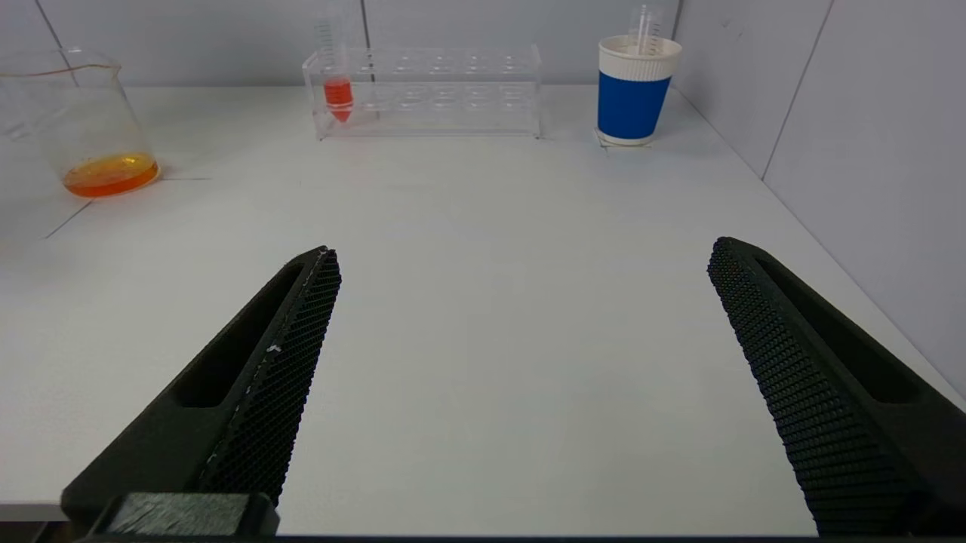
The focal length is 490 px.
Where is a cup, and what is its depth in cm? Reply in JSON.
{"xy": [635, 74], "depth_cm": 44.9}
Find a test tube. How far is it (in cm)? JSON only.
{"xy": [642, 40], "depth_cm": 48.8}
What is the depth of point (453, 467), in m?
0.230
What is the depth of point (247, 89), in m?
0.646
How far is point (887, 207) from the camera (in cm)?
30.7
